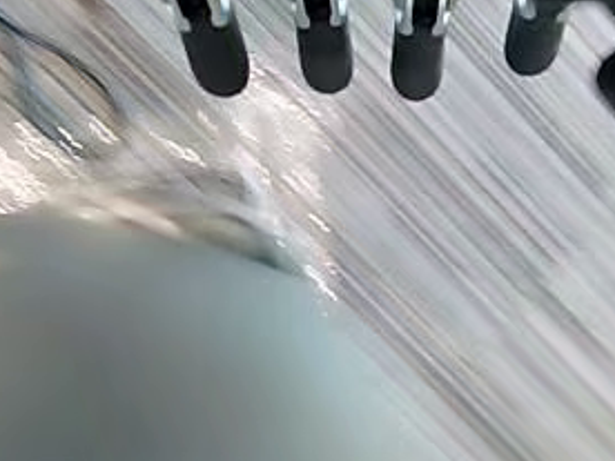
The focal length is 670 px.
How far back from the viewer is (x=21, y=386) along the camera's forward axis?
0.150m

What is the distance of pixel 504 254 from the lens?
58.8cm

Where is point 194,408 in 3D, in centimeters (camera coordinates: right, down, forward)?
(-2.9, 4.7, 18.6)

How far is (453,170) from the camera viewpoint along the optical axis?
574mm

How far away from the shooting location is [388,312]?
1.934 feet

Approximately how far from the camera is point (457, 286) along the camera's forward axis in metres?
0.591

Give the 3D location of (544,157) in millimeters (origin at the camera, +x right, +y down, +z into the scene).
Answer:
(210, -65, 577)

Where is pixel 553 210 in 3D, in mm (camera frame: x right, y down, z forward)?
(220, -18, 585)

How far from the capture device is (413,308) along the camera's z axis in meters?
0.591

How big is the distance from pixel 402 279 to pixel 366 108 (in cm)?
15.2

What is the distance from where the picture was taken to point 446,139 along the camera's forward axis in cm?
57.0

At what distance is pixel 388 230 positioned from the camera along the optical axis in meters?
0.579

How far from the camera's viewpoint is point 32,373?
0.156m
